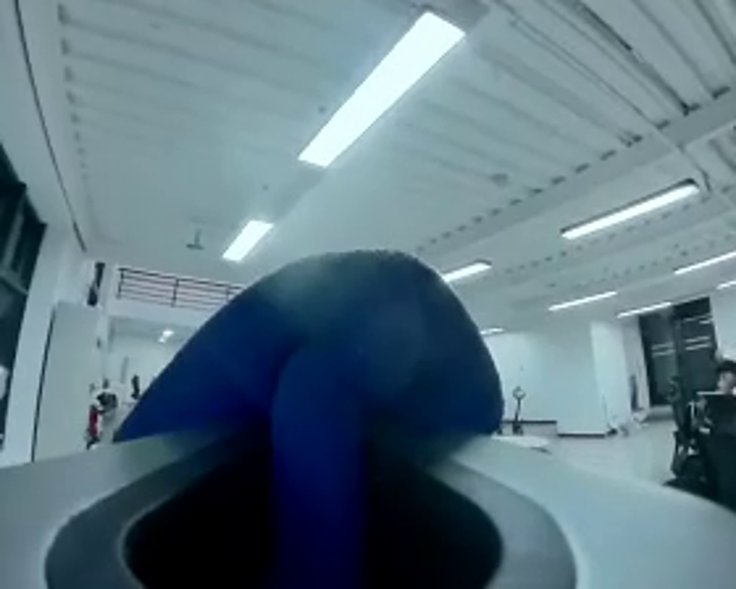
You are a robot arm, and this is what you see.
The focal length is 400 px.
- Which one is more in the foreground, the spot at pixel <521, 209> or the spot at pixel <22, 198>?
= spot at pixel <22, 198>
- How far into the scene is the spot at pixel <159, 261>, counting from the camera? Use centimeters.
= 453
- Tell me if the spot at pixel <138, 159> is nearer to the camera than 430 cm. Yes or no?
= yes
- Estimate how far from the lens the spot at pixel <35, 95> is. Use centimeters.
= 150
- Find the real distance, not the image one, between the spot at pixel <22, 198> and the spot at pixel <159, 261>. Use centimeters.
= 228
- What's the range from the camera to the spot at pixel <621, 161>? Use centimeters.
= 257
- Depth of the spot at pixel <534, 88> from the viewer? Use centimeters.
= 196
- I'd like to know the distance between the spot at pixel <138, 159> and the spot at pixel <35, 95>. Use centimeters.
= 102
